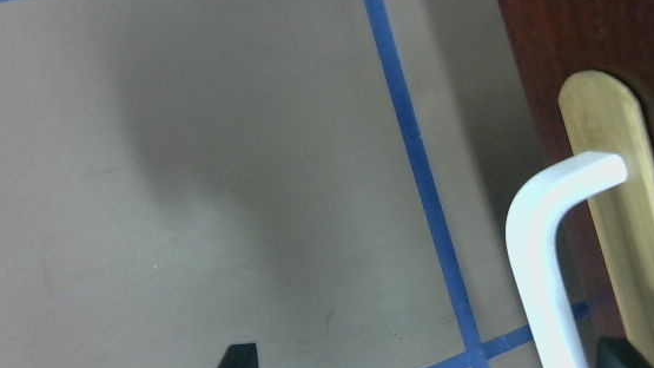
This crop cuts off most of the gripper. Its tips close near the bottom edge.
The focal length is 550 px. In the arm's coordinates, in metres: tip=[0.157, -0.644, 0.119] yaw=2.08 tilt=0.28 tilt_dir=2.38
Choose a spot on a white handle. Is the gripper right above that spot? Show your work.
White handle: pixel (541, 262)
Going straight down, the gripper lands at: (341, 263)
Error right in the image ≈ 0.032 m
Error up in the image ≈ 0.027 m
Image right, in the arm's axes = (cos(yaw), sin(yaw)) = (cos(2.08), sin(2.08)) = (-0.487, 0.873)
Image up, in the arm's axes = (-sin(yaw), cos(yaw)) = (-0.873, -0.487)
Move = error right × image right + error up × image up = 0.032 × (-0.487, 0.873) + 0.027 × (-0.873, -0.487) = (-0.039, 0.015) m
Goal = tip + move = (0.157, -0.644) + (-0.039, 0.015) = (0.118, -0.629) m
Distance to move = √((-0.039)² + 0.015²) = 0.042 m
Lined up (within 0.02 m)? 0.042 ≥ 0.02, so no
